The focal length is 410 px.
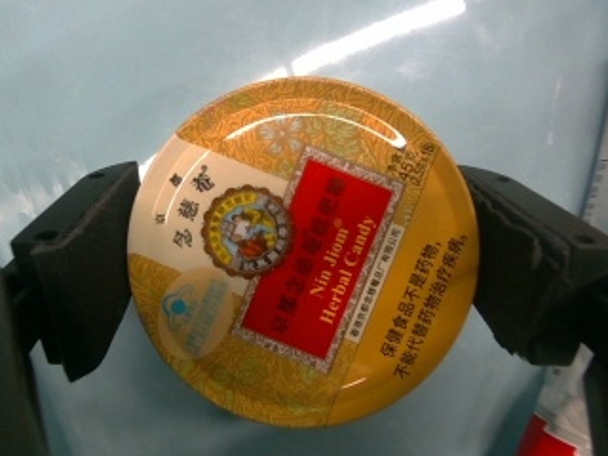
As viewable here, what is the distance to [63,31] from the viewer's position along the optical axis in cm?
10.1

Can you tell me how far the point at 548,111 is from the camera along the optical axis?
0.368 ft

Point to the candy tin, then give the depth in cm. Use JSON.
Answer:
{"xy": [301, 249], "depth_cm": 7.5}

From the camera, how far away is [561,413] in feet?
0.33

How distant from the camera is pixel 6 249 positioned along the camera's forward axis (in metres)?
0.10

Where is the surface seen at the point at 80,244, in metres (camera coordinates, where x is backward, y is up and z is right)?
(-0.066, -0.003, -0.037)

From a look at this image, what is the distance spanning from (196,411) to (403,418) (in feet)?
0.18

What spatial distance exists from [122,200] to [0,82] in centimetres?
5.6

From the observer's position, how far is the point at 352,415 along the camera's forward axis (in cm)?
7.6

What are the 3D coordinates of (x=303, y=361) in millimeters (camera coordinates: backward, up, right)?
(-75, -24, 0)

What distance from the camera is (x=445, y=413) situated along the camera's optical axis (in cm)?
11.2

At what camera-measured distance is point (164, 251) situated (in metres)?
0.07

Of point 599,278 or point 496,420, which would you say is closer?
point 599,278

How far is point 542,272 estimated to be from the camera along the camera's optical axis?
0.07m

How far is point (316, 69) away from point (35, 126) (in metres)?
0.07

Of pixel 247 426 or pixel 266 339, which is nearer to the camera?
pixel 266 339

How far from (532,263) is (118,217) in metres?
0.08
